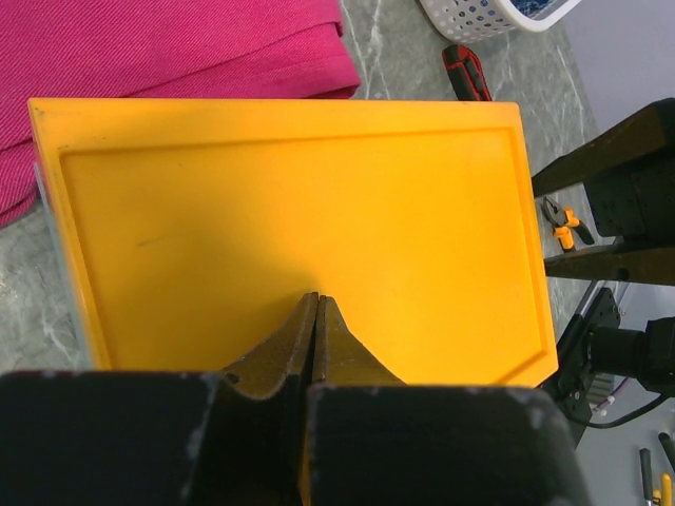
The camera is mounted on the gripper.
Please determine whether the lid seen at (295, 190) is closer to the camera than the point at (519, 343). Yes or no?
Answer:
Yes
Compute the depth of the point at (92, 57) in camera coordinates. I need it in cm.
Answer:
Estimated at 21 cm.
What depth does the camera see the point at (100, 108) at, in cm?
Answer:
I'd say 12 cm.
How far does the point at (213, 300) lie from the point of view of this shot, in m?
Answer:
That's 0.13 m.
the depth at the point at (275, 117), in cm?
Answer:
Maybe 15 cm.
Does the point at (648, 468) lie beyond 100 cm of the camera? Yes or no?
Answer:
No
